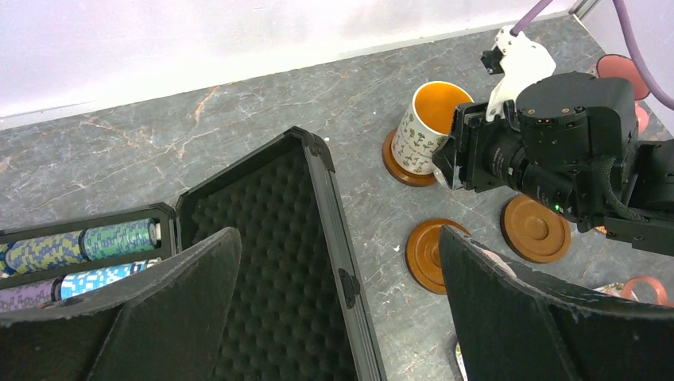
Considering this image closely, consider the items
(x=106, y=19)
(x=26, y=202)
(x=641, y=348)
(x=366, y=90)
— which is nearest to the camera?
(x=641, y=348)

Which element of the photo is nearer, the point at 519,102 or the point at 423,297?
the point at 519,102

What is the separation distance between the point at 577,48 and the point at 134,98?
851 millimetres

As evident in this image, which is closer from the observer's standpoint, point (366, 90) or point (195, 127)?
point (195, 127)

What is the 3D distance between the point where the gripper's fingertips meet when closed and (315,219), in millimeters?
181

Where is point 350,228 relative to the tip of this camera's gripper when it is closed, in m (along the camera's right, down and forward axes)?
(0.014, 0.035, 0.350)

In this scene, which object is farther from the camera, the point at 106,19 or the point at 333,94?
the point at 333,94

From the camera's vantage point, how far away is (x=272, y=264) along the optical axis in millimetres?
349

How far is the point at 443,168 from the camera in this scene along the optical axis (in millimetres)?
438

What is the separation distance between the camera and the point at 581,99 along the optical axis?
23.5 cm

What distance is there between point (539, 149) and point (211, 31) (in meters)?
0.46

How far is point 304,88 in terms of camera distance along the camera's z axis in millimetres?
584

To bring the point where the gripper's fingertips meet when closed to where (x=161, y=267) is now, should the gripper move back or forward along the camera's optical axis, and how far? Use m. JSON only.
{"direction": "back", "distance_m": 0.051}

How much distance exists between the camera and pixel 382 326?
453mm

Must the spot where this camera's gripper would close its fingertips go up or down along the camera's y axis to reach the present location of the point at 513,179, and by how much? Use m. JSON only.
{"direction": "up", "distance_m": 0.030}

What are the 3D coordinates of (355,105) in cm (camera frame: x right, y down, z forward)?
(2.3, -14.7, 58.5)

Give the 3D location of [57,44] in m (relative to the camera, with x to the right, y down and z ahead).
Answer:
(-0.360, -0.187, 0.431)

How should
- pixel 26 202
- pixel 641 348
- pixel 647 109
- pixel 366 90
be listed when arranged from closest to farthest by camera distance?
pixel 641 348
pixel 26 202
pixel 366 90
pixel 647 109

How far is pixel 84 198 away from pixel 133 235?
0.14 m

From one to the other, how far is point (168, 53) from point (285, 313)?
41.7cm

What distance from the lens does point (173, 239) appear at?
411 millimetres

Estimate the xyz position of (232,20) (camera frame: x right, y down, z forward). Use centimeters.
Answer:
(-15.8, -24.7, 49.2)

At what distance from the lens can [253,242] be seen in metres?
0.37

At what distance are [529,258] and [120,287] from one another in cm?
54.1

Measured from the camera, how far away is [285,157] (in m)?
0.36

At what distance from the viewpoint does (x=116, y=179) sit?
19.08 inches

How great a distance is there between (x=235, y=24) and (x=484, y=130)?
0.38 metres
